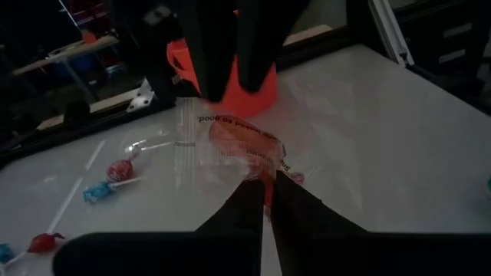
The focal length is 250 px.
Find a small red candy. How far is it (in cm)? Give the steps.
Position in the image: (120, 171)
Edge pixels: (120, 160), (120, 181)
Size in pixels = 181 - 160 = 21 px
Real size ≈ 2.8 cm
Distance = focal length * real size / size in pixels = 250 * 2.8 / 21 = 33.3 cm
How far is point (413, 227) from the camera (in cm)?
17.8
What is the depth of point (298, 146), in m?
0.281
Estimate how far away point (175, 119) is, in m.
0.425
